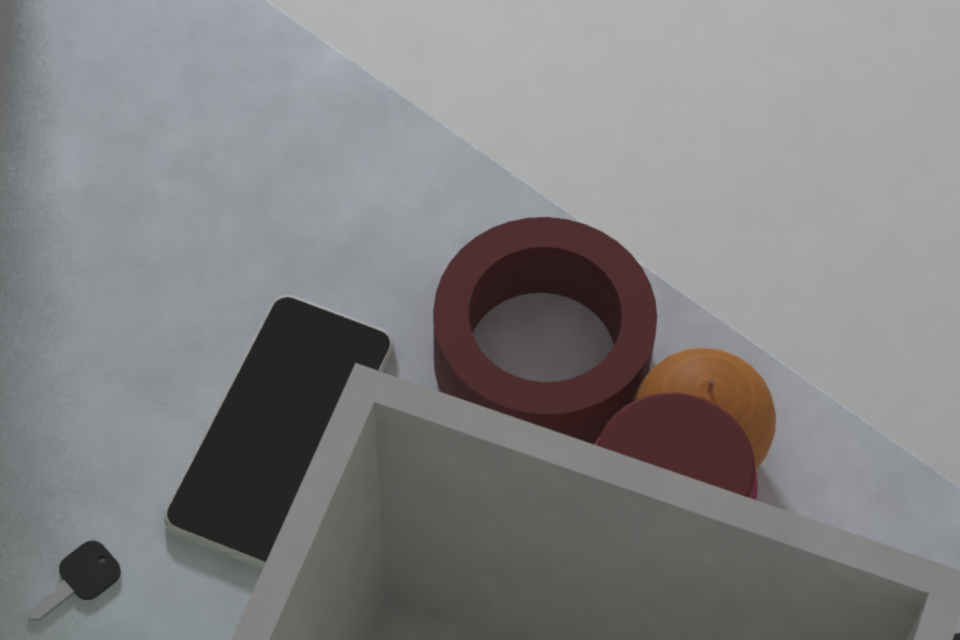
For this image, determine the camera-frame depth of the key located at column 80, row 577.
45.9 inches
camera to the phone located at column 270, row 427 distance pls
47.3 inches
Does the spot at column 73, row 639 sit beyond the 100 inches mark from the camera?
nope
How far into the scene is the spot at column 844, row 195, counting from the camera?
87.3 inches
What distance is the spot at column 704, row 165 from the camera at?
87.9 inches
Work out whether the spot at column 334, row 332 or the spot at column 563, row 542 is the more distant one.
the spot at column 334, row 332
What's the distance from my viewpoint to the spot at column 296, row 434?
47.2 inches
